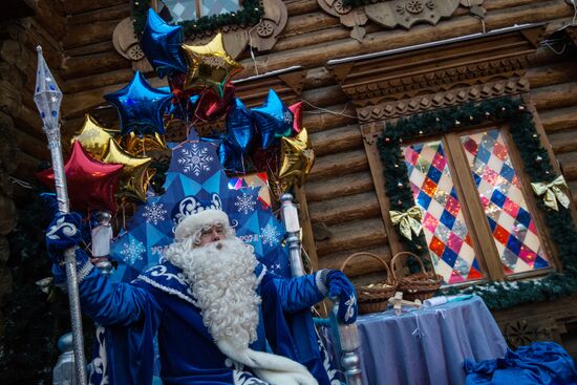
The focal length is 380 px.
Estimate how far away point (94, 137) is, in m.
2.623
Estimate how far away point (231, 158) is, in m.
3.346
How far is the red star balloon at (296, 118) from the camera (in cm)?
349.0
